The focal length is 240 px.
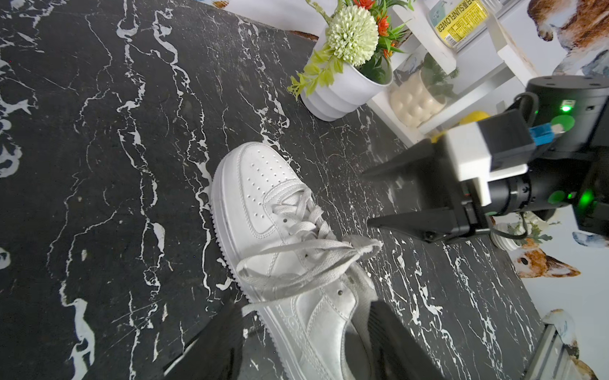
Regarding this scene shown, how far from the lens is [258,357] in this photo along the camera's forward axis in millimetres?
242

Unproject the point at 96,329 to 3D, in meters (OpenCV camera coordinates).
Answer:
(-0.158, 0.099, 0.192)

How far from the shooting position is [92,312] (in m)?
0.194

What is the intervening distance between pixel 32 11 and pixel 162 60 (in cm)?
11.7

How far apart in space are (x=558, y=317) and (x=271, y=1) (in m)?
0.939

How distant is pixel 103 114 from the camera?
24.5cm

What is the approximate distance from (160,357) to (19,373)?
0.265ft

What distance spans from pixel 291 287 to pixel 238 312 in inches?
4.86

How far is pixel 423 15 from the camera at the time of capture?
445mm

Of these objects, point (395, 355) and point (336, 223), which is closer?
point (395, 355)

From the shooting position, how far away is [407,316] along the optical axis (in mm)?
363

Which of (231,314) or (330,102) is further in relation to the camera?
(330,102)

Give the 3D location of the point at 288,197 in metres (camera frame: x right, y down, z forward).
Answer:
(-0.016, 0.006, 0.247)

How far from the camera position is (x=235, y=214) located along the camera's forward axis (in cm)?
24.3

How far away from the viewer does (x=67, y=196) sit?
0.209 metres

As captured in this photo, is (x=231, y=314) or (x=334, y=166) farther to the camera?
(x=334, y=166)

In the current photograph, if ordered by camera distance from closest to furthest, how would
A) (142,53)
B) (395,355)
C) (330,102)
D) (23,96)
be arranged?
(395,355), (23,96), (142,53), (330,102)

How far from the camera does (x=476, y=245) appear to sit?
0.553 metres

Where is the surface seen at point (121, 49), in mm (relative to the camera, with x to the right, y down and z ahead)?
(-213, -155, 278)

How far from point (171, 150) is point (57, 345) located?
17.2cm

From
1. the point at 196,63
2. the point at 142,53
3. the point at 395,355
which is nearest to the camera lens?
the point at 395,355

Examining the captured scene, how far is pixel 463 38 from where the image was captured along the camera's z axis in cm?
43.4

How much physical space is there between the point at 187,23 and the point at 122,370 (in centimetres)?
38.6
